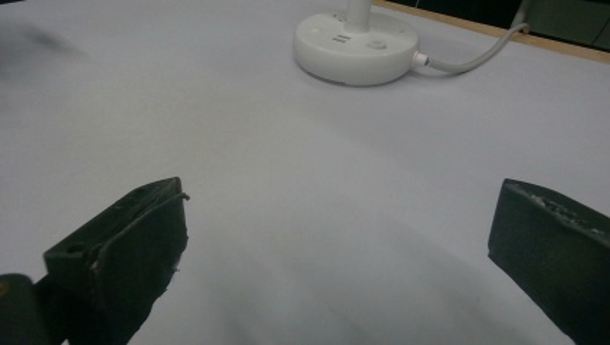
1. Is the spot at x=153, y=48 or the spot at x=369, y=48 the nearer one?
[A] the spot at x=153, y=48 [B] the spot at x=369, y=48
B
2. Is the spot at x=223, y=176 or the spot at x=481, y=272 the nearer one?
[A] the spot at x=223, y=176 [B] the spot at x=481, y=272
B
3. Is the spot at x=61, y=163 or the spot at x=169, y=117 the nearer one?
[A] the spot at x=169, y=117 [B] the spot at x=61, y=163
B
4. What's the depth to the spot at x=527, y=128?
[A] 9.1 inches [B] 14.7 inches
A
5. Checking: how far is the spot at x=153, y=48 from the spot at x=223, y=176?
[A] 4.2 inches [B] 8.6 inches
B
